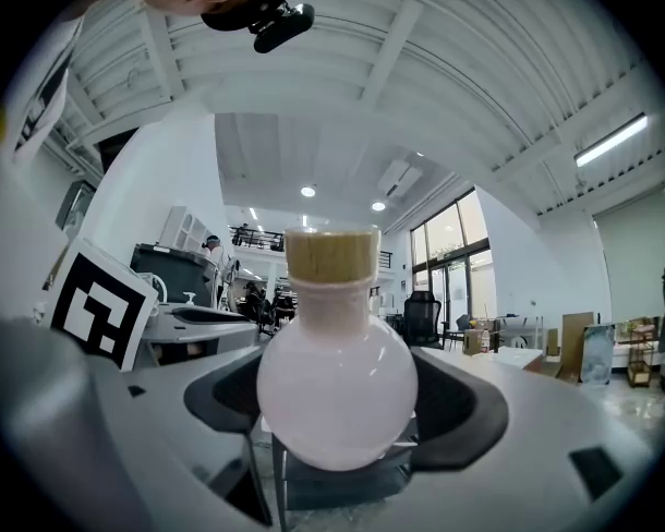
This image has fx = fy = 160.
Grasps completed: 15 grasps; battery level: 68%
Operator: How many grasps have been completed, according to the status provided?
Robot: 15 grasps
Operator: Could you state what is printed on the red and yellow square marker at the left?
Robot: The square marker at the left is black and white, not red and yellow, and bears a blocky geometric pattern.
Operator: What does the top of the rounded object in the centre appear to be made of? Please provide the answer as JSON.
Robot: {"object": "top of the central rounded object", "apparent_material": "wood or cork"}
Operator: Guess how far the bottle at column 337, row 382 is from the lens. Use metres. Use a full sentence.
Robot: In this image, the depth of the bottle at column 337, row 382 is roughly 0.06 metres.
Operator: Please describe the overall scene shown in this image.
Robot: A rounded, pale vessel with a wood-coloured top stands in the centre foreground, between the dark pads of a gripper. Behind it is a bright, white-walled interior with a high ribbed ceiling, tall windows, office chairs and assorted equipment. A black-and-white square marker is visible on the left, and the view is strongly curved by a wide-angle lens.
